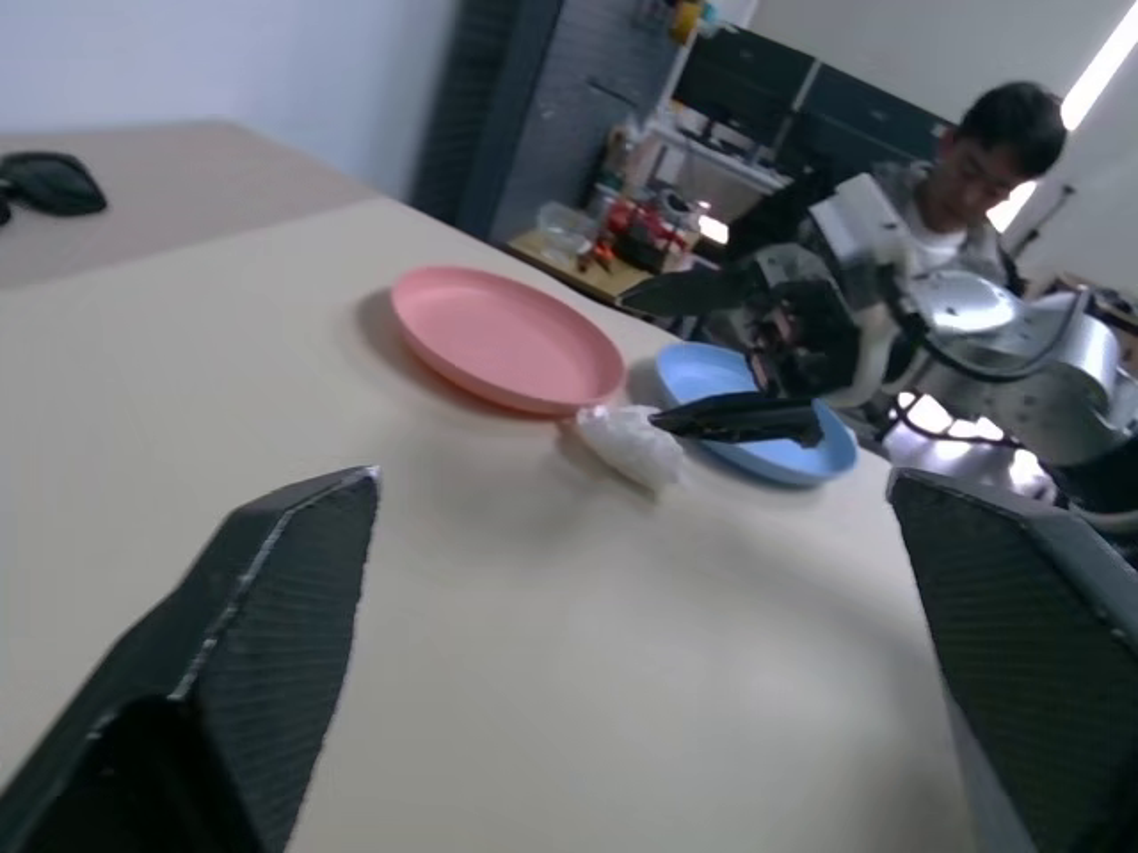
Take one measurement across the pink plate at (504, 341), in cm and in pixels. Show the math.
Actual span ≈ 18.2 cm
Edges: (393, 293), (615, 389)
Span in the image = √((615 - 393)² + (389 - 293)²) = 242 px
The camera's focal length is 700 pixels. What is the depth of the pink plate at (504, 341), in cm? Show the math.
Distance from the camera = focal length × actual span / span in the image = 700 × 18.2 / 242 = 52.6 cm
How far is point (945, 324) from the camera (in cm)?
36.3
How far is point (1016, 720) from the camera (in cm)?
7.1
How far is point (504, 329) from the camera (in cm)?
58.3
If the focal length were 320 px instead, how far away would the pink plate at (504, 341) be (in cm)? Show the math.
Distance from the camera = focal length × actual span / span in the image = 320 × 18.2 / 242 = 24.1 cm
